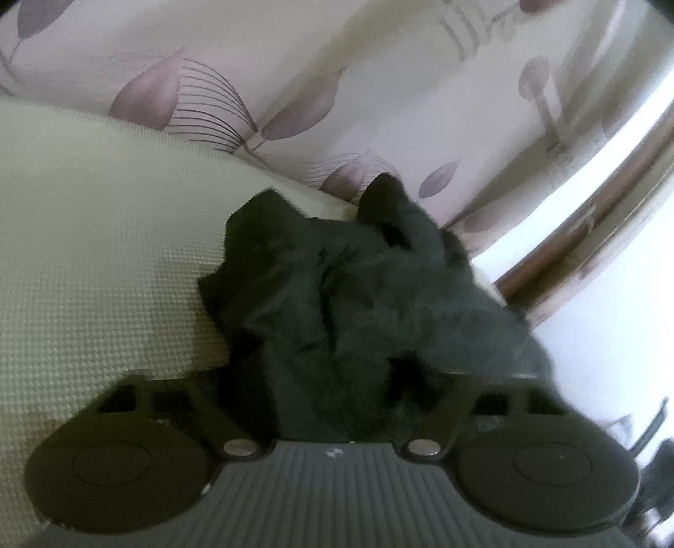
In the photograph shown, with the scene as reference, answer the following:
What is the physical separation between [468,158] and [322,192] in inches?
9.45

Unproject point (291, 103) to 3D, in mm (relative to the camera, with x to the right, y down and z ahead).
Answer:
(-40, -163, 252)

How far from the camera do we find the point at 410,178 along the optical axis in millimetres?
419

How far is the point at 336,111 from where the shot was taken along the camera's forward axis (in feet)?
0.904

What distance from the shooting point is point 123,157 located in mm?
169

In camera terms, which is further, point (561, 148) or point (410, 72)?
point (561, 148)

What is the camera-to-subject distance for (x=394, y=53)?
0.760 ft

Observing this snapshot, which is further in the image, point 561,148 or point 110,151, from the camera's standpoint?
point 561,148

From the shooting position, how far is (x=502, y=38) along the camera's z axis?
0.792ft

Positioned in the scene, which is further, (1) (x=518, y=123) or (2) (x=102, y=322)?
(1) (x=518, y=123)

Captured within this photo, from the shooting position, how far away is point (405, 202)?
29.1 cm

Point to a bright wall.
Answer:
[614, 309]

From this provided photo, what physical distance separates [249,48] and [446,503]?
293 millimetres

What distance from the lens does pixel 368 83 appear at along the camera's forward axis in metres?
0.258

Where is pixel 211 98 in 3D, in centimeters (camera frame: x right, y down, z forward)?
(-10.6, -15.6, 22.0)

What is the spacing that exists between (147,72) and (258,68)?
0.096 m

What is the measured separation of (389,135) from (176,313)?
0.301 m

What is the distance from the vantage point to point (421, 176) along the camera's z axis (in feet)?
1.392
